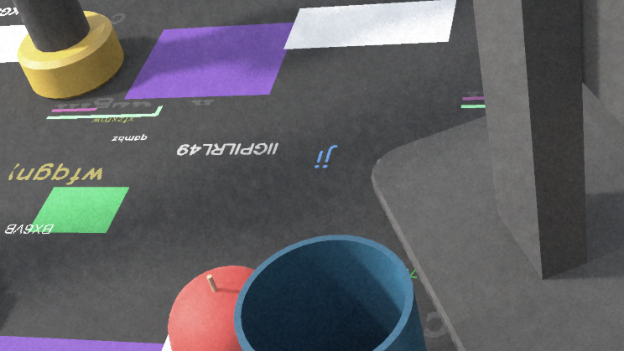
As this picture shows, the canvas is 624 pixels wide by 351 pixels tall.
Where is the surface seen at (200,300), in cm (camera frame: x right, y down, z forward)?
(-5.3, 6.0, 45.2)

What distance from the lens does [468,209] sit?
0.524 metres

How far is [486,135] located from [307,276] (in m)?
0.204

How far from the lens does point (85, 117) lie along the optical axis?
2.264ft

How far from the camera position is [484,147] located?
1.835ft

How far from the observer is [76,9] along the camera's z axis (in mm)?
695

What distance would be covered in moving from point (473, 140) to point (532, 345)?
0.157 meters

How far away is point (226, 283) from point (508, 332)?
13.9 cm

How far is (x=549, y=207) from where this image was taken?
0.444 metres

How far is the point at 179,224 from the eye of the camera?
58.1cm

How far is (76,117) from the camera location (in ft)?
2.272

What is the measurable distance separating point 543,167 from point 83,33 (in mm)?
406

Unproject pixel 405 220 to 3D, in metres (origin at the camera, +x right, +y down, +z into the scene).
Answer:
(0.053, 0.026, 0.528)

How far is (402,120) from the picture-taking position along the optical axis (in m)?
0.610

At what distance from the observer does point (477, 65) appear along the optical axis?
2.089ft

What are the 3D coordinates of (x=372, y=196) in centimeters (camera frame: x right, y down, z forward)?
(3.7, 1.3, 56.3)
